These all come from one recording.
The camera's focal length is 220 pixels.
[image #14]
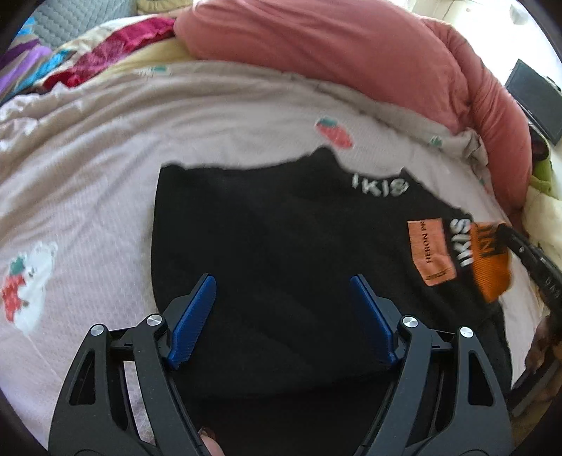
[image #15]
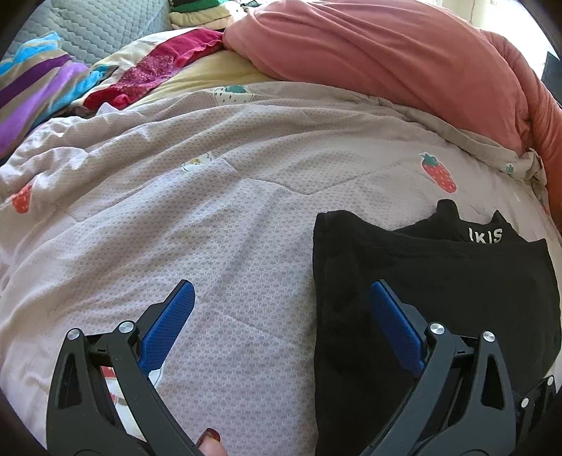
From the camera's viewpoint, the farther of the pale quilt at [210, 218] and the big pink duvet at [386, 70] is the big pink duvet.
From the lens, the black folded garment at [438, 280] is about 0.137 m away.
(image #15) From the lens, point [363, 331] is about 0.106 m away.
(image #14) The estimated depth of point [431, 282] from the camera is 0.160 m.
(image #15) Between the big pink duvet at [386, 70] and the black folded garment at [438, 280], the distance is 0.325 m.
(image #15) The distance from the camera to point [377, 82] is 0.284 m.
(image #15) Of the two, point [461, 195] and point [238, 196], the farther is point [461, 195].
